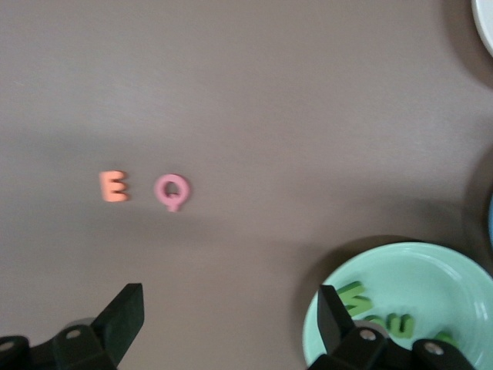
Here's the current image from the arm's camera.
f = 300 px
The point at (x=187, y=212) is 0.0 cm above the work surface.
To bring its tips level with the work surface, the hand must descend 15.4 cm.
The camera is 30.5 cm above the work surface.
